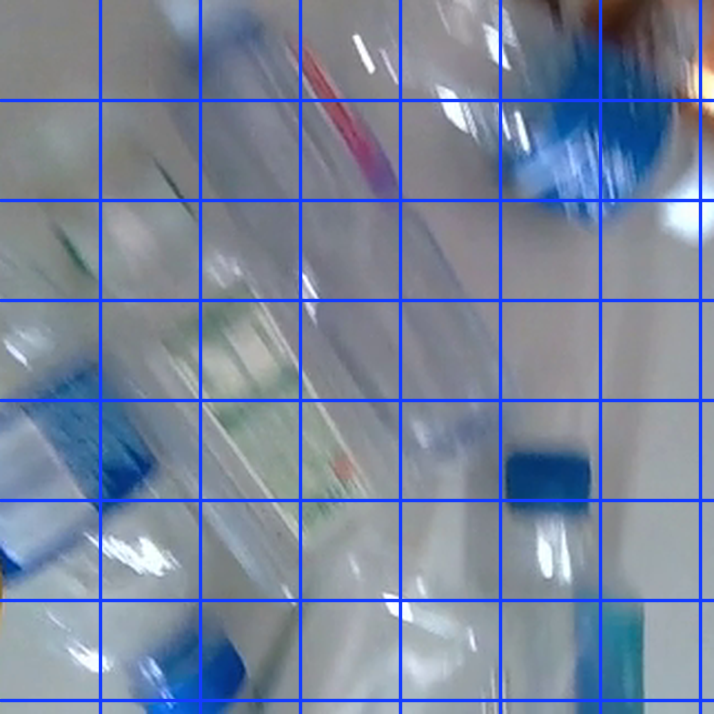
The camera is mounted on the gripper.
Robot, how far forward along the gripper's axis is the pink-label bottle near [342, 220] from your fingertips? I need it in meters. 0.186
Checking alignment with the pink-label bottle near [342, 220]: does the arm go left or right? left
